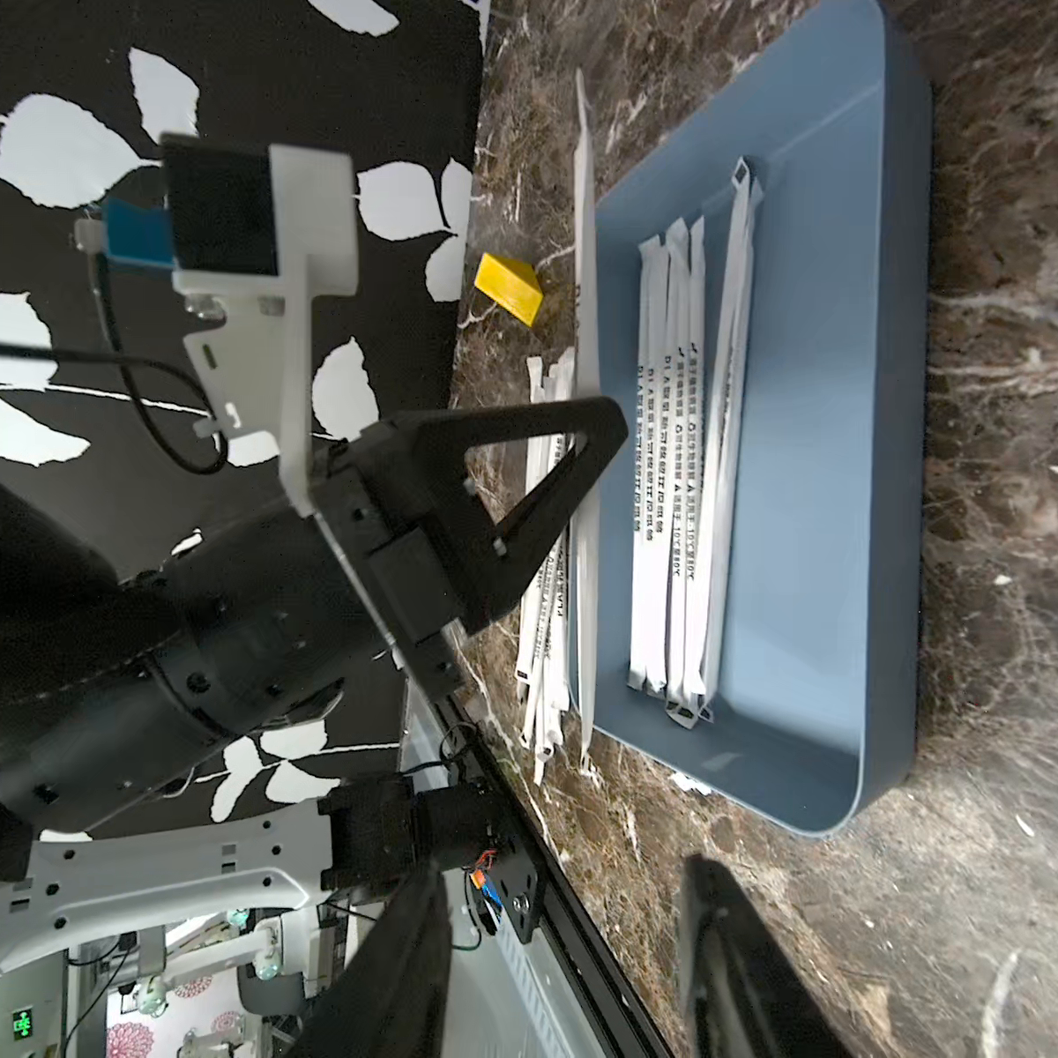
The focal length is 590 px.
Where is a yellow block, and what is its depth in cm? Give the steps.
Position in the image: (505, 277)
Endpoints: (481, 260), (540, 304)
Apparent size = √((540 - 481)² + (304 - 260)²) = 74 px
Actual size ≈ 5.8 cm
Distance = focal length · actual size / apparent size = 590 · 5.8 / 74 = 46.2 cm
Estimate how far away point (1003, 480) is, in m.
0.190
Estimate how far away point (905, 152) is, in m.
0.196
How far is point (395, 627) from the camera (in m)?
0.155
